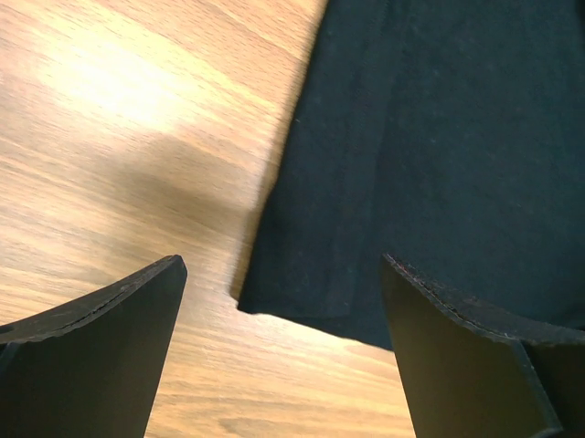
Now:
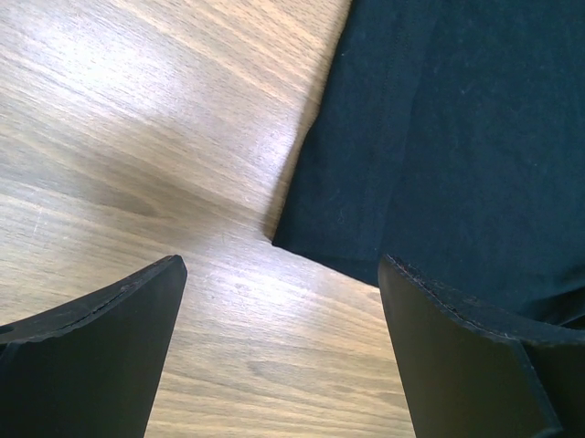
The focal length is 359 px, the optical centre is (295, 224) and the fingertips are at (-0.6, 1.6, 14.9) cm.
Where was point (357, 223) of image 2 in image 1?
[324, 282]
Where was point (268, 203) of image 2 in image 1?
[232, 265]
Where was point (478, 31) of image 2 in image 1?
[445, 80]
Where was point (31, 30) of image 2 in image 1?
out of view
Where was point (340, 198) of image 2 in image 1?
[303, 260]
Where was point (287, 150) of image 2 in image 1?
[249, 212]
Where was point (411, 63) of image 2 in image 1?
[373, 119]
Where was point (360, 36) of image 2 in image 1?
[315, 100]
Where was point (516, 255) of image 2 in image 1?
[505, 298]
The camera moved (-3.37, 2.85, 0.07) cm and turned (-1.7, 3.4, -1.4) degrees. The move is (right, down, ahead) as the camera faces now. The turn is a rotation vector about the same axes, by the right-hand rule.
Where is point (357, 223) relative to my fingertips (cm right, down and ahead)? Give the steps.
Same point in image 1: (324, 282)
Lens distortion: small
With the camera's turn undone = (324, 282) rotated by (1.7, -3.4, 1.4) degrees = (301, 271)
Disparity in x = 301 - 357 = -56 px
Pixels from centre = 301 - 295 = 6 px
Depth = (focal length * move right - pixels from centre * move ahead) / disparity = (359 * (-3.37) - 6 * 0.07) / (-56) = (-1209.83 - 0.42) / (-56) = -1210.25 / (-56) = 21.6 cm
Right of the camera = (x - centre x) * depth / focal length = (357 - 295) * 21.6 / 359 = 3.7 cm
Down from the camera = (y - centre y) * depth / focal length = (223 - 224) * 21.6 / 359 = -0.1 cm
From the fingertips = (right, down, depth) - fingertips = (3.7, -0.1, 21.6) - (-0.6, 1.6, 14.9) = (4.3, -1.7, 6.7) cm
Would closing now pinch that exact spot? no
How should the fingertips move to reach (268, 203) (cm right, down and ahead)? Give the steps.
Same point in image 1: (232, 265)
Lens distortion: small
With the camera's turn undone = (232, 265) rotated by (1.7, -3.4, 1.4) degrees = (209, 253)
Disparity in x = 209 - 268 = -59 px
Pixels from centre = 209 - 295 = -86 px
Depth = (focal length * move right - pixels from centre * move ahead) / disparity = (359 * (-3.37) - (-86) * 0.07) / (-59) = (-1209.83 - (-6.02)) / (-59) = -1203.81 / (-59) = 20.4 cm
Right of the camera = (x - centre x) * depth / focal length = (268 - 295) * 20.4 / 359 = -1.5 cm
Down from the camera = (y - centre y) * depth / focal length = (203 - 224) * 20.4 / 359 = -1.2 cm
From the fingertips = (right, down, depth) - fingertips = (-1.5, -1.2, 20.4) - (-0.6, 1.6, 14.9) = (-0.9, -2.8, 5.5) cm
Would closing now pinch that exact spot? no
